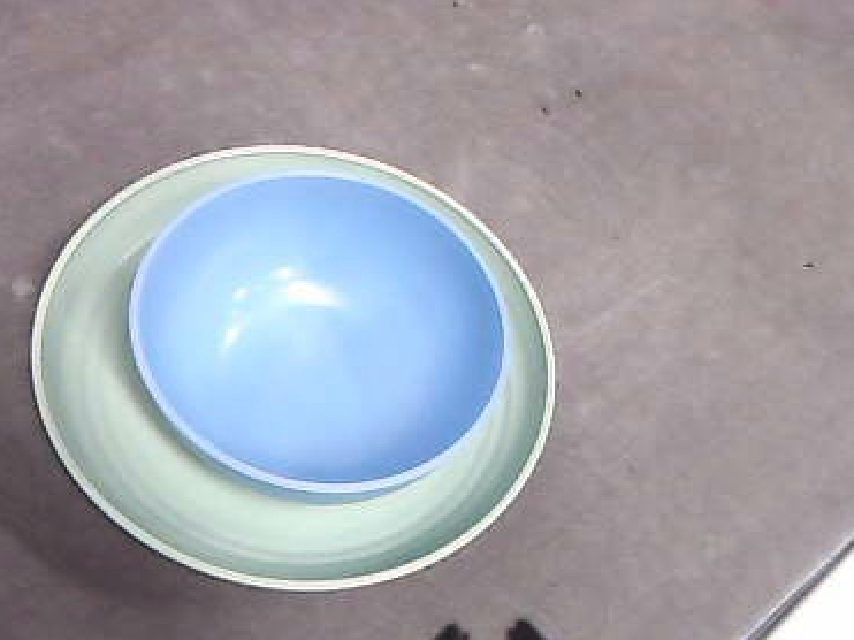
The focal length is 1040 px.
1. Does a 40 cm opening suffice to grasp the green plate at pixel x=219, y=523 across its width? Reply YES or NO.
YES.
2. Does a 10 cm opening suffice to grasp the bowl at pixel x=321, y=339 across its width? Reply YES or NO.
NO.
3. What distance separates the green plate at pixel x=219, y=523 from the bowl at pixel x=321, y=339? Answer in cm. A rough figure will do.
About 9 cm.
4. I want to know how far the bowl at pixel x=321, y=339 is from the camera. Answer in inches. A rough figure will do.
About 17 in.
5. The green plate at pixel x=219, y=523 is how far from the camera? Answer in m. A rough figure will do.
About 0.38 m.
